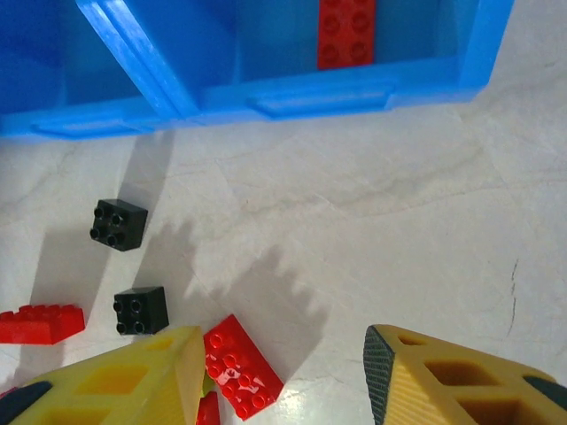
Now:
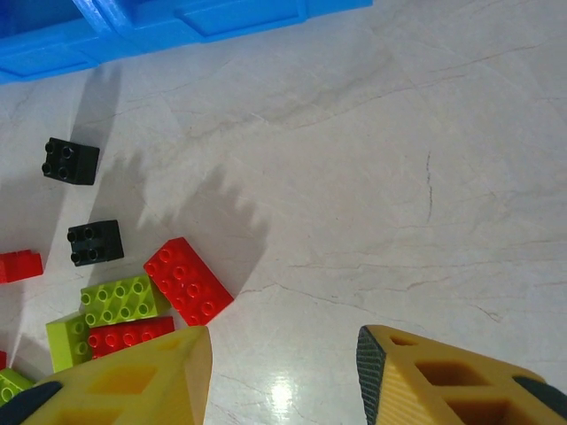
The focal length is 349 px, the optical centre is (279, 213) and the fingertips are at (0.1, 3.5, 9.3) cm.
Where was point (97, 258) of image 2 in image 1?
[144, 331]
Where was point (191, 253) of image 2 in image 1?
[241, 332]
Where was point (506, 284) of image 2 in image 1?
out of view
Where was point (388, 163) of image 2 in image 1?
[467, 266]
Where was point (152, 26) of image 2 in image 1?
[218, 110]
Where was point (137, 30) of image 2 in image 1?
[200, 113]
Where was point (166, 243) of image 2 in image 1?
[214, 318]
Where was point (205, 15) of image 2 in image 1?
[276, 101]
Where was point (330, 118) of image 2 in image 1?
[404, 209]
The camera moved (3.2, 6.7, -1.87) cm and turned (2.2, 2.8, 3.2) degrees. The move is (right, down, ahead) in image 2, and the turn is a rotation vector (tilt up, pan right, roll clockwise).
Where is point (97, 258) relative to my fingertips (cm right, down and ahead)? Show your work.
Match in image 1: (144, 331)
Lens distortion: small
Without the rotation = (144, 331) rotated by (-2.2, -2.8, -3.2) degrees = (129, 357)
Disparity in y = 357 - 258 = 99 px
Pixels from centre = 357 - 213 = 144 px
Depth = (focal length * move down - pixels from centre * move ahead) / disparity = (349 * 6.7 - 144 * (-1.87)) / 99 = (2338.3 - (-269.28)) / 99 = 2607.58 / 99 = 26.3 cm
Right of the camera = (x - centre x) * depth / focal length = (97 - 279) * 26.3 / 349 = -13.7 cm
Down from the camera = (y - centre y) * depth / focal length = (258 - 213) * 26.3 / 349 = 3.4 cm
From the fingertips = (right, down, depth) - fingertips = (-13.7, 3.4, 26.3) - (0.1, 3.5, 9.3) = (-13.8, -0.1, 17.0) cm
Between the fingers? no
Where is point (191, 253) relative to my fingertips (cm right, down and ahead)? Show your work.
Match in image 1: (241, 332)
Lens distortion: small
Without the rotation = (241, 332) rotated by (-2.2, -2.8, -3.2) degrees = (230, 350)
Disparity in y = 350 - 253 = 97 px
Pixels from centre = 350 - 213 = 137 px
Depth = (focal length * move down - pixels from centre * move ahead) / disparity = (349 * 6.7 - 137 * (-1.87)) / 97 = (2338.3 - (-256.19)) / 97 = 2594.49 / 97 = 26.7 cm
Right of the camera = (x - centre x) * depth / focal length = (191 - 279) * 26.7 / 349 = -6.7 cm
Down from the camera = (y - centre y) * depth / focal length = (253 - 213) * 26.7 / 349 = 3.1 cm
From the fingertips = (right, down, depth) - fingertips = (-6.7, 3.1, 26.7) - (0.1, 3.5, 9.3) = (-6.8, -0.4, 17.4) cm
Between the fingers? no
